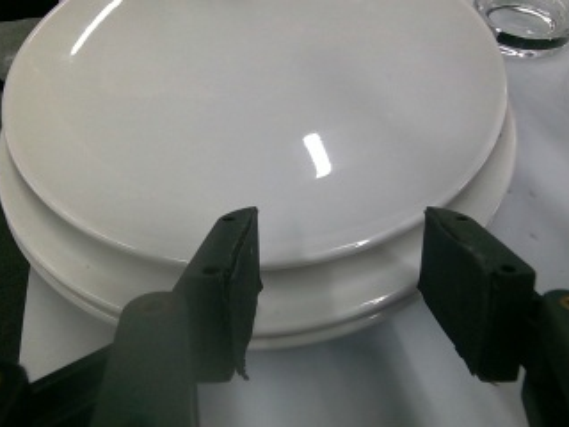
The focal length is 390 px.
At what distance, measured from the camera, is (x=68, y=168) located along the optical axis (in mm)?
129

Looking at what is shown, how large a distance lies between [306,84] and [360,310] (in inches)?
4.55

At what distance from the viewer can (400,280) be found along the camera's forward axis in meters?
0.10

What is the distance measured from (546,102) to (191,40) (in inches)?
6.97

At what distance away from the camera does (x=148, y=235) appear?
0.348 ft

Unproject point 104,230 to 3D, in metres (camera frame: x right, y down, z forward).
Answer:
(-0.047, 0.004, 0.104)

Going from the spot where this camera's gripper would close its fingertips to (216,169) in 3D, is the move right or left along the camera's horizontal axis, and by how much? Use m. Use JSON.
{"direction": "left", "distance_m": 0.040}

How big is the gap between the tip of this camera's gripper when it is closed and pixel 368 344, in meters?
0.04

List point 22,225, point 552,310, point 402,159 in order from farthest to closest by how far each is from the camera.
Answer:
point 402,159 → point 22,225 → point 552,310

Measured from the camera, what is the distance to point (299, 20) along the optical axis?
0.20 meters

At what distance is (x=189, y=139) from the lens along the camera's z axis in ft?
0.51

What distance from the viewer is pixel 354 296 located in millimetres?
93

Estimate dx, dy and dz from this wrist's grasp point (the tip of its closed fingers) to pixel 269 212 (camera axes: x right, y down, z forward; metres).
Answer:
(-0.020, -0.007, 0.007)

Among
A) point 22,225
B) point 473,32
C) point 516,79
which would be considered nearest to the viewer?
point 22,225

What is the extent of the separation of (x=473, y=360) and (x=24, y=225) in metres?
0.12

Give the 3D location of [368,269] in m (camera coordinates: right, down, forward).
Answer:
(0.022, 0.014, 0.097)

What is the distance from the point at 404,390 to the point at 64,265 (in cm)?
10.2

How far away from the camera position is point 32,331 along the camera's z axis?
134mm

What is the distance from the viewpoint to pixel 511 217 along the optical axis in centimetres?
14.8

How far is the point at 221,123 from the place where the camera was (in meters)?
0.16

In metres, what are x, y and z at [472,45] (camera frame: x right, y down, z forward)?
(0.082, -0.073, 0.163)

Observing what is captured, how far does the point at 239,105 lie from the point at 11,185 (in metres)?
0.09

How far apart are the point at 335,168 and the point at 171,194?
0.06 metres

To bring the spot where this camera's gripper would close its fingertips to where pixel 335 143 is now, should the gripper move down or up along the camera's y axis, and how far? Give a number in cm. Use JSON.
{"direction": "up", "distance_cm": 3.3}

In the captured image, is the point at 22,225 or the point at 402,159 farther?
the point at 402,159

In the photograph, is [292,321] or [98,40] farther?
[98,40]

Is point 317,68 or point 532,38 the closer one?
point 317,68
